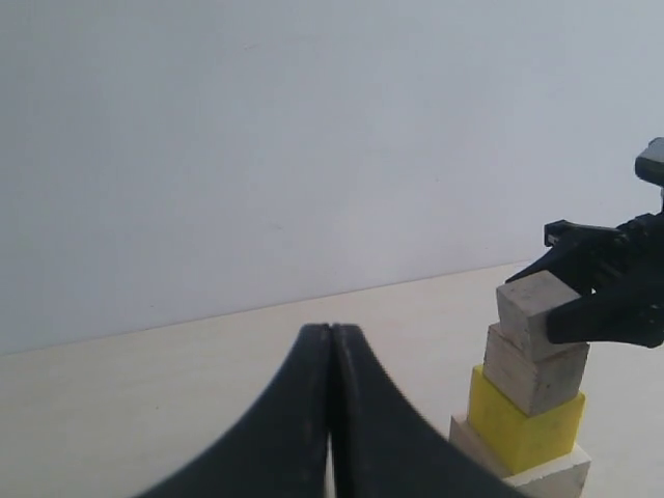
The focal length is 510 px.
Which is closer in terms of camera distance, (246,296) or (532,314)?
(532,314)

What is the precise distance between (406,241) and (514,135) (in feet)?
0.69

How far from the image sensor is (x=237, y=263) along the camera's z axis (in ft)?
2.22

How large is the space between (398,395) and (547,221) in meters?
0.80

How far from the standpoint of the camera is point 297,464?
0.07 metres

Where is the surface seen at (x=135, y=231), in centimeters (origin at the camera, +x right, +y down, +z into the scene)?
(-23.4, 0.7, 61.7)

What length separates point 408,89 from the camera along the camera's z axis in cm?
64.1

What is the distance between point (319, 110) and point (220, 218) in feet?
0.60

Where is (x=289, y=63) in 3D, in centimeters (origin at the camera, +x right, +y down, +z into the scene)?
(-4.6, -18.4, 58.3)

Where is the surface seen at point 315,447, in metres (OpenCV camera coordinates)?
(-0.002, 0.030, 0.070)

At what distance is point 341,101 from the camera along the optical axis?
0.62 m

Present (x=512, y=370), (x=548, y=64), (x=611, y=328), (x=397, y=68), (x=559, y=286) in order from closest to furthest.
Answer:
(x=611, y=328) < (x=559, y=286) < (x=512, y=370) < (x=397, y=68) < (x=548, y=64)

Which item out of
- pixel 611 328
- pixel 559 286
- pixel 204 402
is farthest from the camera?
pixel 204 402

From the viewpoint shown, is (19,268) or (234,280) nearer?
(19,268)

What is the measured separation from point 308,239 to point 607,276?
41.9 centimetres

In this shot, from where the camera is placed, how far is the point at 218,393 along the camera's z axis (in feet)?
1.89

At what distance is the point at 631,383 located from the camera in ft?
1.93

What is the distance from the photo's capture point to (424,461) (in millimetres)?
66

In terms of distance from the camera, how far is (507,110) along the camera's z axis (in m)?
0.70

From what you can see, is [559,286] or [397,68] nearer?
[559,286]

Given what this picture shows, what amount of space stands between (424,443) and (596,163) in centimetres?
82.8

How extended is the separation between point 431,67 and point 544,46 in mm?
162

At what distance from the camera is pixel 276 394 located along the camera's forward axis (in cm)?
8.4
